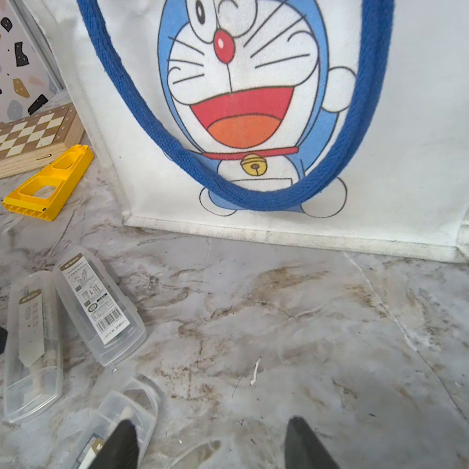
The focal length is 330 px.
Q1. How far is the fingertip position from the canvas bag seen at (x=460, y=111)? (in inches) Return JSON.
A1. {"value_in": 7.9}

